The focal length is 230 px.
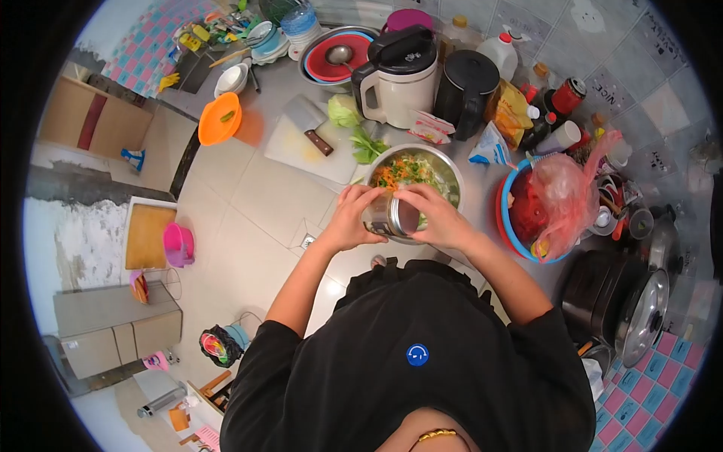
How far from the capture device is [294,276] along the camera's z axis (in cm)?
39.0

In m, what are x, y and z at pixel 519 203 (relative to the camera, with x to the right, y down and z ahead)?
(0.357, -0.060, 0.503)

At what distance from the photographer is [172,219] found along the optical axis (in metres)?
1.823

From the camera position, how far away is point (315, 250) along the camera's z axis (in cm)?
39.4

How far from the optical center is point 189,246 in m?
1.556

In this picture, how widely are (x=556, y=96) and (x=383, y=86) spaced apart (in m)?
0.474

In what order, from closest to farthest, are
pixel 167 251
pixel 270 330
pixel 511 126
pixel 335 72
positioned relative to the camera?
1. pixel 270 330
2. pixel 511 126
3. pixel 335 72
4. pixel 167 251

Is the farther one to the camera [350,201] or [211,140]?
[211,140]

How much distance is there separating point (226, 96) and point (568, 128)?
3.988 ft

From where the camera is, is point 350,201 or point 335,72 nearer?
point 350,201

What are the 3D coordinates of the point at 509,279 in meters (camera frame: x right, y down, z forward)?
(0.223, 0.089, 0.340)

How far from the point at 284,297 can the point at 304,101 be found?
717 mm

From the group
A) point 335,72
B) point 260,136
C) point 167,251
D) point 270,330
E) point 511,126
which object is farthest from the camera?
point 167,251

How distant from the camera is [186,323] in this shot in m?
1.804

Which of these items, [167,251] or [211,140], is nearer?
[211,140]

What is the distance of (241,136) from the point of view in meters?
0.754

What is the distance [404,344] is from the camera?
230 mm

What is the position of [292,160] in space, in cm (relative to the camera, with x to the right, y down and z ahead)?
(-27.6, -21.8, 69.3)

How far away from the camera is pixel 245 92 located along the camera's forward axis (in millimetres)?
767

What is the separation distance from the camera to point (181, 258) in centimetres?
157.0

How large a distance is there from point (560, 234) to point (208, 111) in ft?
4.062

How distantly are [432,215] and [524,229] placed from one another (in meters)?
0.294

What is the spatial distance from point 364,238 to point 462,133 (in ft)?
1.123
